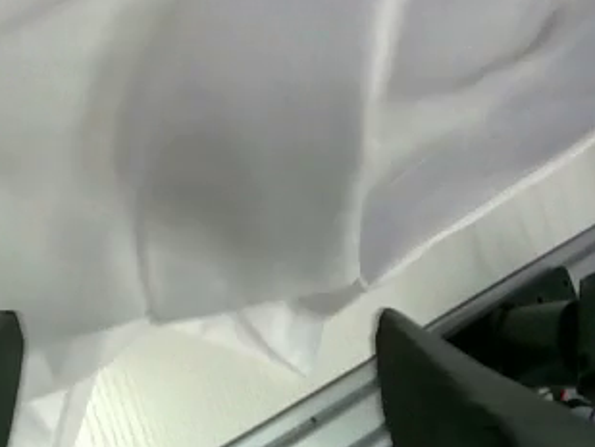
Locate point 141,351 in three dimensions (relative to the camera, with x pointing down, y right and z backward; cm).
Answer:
(7.2, -8.8, -41.7)

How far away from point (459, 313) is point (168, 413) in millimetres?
262

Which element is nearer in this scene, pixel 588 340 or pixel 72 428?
pixel 72 428

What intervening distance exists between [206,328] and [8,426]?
0.313 m

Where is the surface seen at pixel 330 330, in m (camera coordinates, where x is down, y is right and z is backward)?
(0.071, 0.020, -0.507)

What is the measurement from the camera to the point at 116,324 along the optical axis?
1.301ft

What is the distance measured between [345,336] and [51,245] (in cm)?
22.1

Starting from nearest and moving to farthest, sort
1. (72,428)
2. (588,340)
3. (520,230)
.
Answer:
(72,428), (588,340), (520,230)

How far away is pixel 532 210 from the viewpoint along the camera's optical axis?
0.674m

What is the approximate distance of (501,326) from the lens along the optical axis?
0.590 metres

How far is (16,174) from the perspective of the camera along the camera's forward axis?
36.6 centimetres

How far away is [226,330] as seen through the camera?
45.5cm

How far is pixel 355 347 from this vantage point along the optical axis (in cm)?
51.9

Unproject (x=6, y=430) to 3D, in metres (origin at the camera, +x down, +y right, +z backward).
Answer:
(0.039, -0.054, -0.133)

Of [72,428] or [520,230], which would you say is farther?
[520,230]

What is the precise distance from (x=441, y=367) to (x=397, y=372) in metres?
0.021

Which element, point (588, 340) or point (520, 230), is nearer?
point (588, 340)

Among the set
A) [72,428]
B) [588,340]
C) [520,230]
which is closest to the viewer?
[72,428]

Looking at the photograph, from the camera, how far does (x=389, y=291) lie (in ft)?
1.809

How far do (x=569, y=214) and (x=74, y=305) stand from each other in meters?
0.484

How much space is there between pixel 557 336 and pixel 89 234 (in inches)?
13.27

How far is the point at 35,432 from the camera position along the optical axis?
1.215ft

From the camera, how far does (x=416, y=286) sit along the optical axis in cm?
56.9
